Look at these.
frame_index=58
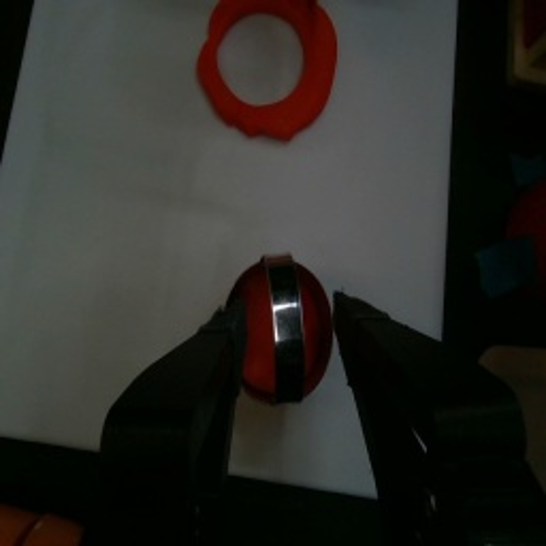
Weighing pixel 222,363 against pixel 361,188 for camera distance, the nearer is pixel 222,363.
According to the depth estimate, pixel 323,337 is 159 millimeters from the camera.
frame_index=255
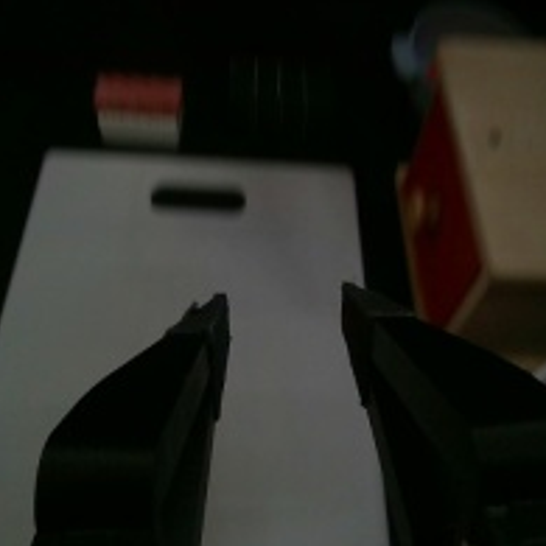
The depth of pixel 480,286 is 269 millimeters.
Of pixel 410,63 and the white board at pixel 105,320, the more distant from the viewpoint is pixel 410,63.
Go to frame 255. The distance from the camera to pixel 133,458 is 71 millimeters.
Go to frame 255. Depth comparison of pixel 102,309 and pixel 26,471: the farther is pixel 102,309.
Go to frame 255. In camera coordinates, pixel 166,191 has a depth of 378 millimeters.
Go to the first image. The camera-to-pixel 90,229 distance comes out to 196 millimeters.
